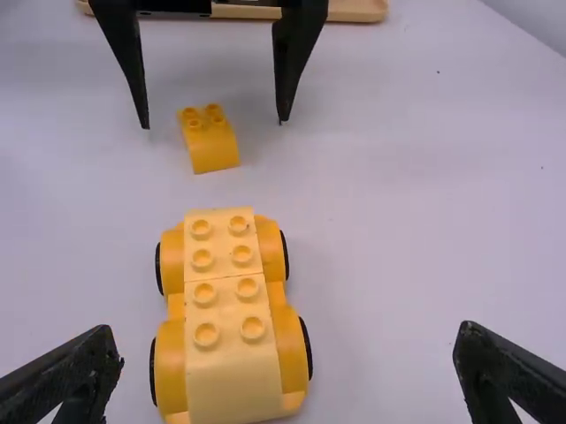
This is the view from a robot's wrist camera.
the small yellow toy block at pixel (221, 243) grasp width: 3 cm
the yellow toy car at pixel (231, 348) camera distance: 12 cm
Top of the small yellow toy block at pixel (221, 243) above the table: 4 cm
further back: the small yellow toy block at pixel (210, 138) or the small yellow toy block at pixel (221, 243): The small yellow toy block at pixel (210, 138)
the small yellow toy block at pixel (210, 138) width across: 3 cm
